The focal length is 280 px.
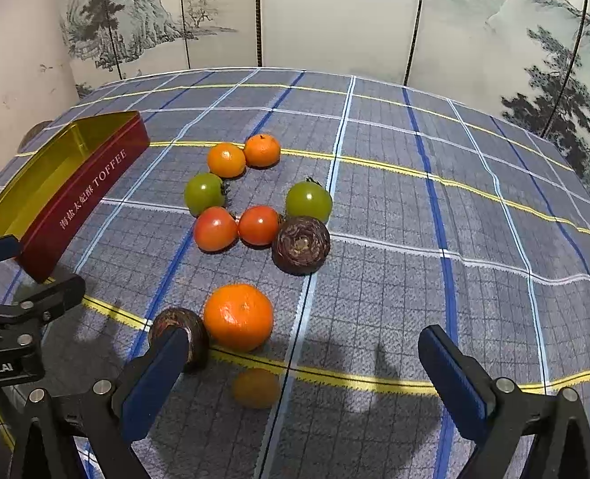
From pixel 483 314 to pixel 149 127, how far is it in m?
0.469

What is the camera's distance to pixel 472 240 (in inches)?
8.41

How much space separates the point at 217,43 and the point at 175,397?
115.1cm

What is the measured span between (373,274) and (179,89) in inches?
20.09

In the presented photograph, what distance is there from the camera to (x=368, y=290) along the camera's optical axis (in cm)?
18.5

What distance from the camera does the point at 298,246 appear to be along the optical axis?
0.595 ft

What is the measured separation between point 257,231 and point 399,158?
0.642 feet

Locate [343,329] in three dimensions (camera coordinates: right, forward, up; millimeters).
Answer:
(31, 167, -58)

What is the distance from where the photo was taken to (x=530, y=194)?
0.882ft

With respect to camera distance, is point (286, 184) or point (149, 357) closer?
point (149, 357)

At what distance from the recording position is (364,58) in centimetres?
71.2

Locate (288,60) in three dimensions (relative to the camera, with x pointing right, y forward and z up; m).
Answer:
(-0.026, 0.780, 0.603)

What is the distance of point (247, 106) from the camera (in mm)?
375

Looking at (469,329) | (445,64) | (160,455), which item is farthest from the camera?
(445,64)

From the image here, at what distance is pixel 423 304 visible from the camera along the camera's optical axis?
0.579 feet

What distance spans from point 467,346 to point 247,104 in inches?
16.13

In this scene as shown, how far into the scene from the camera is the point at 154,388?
6.9cm

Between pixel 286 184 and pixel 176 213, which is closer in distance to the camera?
pixel 176 213

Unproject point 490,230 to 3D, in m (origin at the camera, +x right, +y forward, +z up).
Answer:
(0.195, 0.223, 0.010)

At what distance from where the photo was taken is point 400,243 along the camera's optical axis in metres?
0.213

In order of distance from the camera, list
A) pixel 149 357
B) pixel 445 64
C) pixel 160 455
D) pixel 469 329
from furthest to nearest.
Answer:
pixel 445 64 > pixel 469 329 > pixel 160 455 > pixel 149 357

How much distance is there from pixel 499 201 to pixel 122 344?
391mm

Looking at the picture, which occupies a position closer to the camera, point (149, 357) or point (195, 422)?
point (149, 357)
